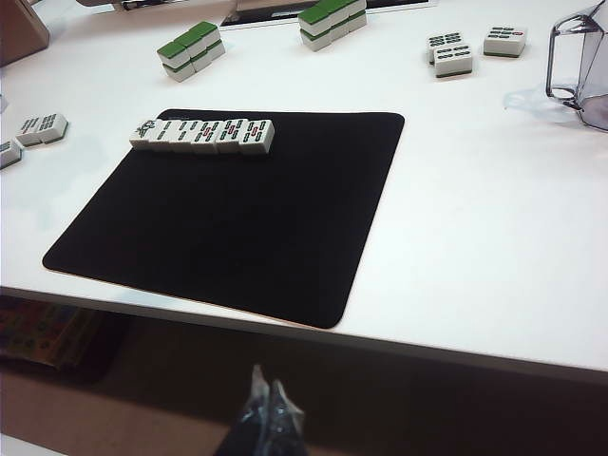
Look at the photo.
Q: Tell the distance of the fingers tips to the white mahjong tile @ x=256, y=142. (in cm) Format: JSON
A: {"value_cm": 44.3}
